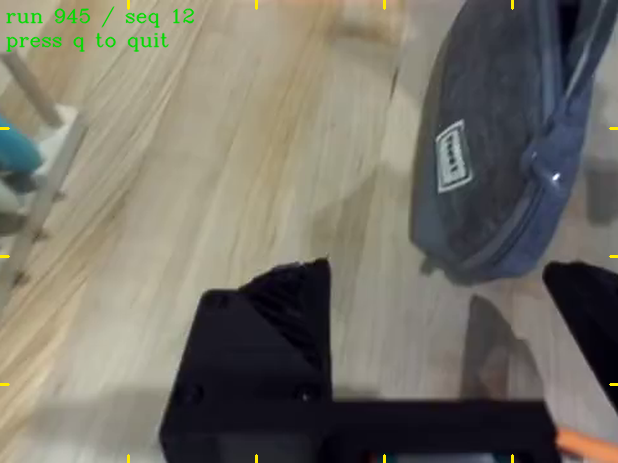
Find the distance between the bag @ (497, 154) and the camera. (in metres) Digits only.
0.223

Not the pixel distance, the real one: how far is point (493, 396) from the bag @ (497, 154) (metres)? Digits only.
0.127

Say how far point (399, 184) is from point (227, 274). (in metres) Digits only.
0.119

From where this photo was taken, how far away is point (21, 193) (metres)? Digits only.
0.244

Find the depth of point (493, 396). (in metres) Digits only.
0.245

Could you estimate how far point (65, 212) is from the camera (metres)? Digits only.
0.261

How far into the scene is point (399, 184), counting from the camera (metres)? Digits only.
0.291

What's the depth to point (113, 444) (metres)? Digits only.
0.220

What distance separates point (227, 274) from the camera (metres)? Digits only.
0.257

